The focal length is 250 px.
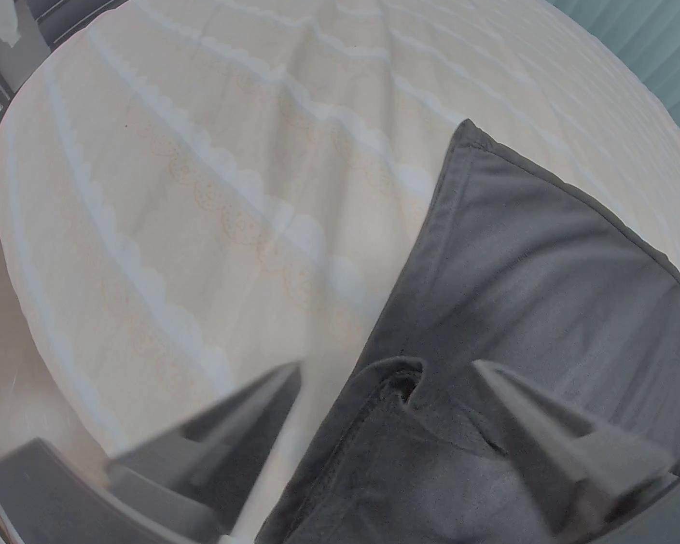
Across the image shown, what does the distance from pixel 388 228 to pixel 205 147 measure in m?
0.127

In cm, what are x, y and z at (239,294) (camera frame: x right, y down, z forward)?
(-5.0, 1.1, 12.4)

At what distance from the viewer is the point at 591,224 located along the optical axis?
0.136 m

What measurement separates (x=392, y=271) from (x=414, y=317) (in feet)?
0.089

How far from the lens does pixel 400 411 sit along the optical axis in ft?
0.349

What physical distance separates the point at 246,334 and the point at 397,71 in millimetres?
223

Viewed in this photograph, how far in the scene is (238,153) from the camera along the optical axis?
5.56 inches

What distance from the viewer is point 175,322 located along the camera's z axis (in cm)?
11.9

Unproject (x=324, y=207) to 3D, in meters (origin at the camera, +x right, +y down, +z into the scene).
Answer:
(-0.009, -0.034, 0.132)

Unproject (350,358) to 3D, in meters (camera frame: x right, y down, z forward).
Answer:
(0.004, 0.041, 0.119)

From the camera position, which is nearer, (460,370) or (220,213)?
(460,370)

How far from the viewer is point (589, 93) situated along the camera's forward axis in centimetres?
20.6

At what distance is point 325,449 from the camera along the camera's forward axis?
10.2cm

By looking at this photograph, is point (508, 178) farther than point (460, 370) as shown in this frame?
Yes

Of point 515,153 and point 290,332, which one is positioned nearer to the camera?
point 290,332

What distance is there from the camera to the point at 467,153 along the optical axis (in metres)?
0.143

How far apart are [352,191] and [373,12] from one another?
0.241 meters

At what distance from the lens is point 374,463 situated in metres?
0.100

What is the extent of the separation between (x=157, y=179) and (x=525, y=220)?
0.239 m

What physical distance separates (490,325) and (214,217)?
0.161 meters

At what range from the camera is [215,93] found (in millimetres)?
154
